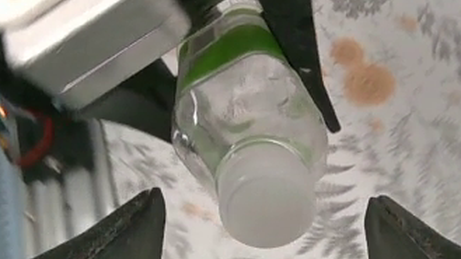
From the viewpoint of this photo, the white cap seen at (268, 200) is 18 cm away.
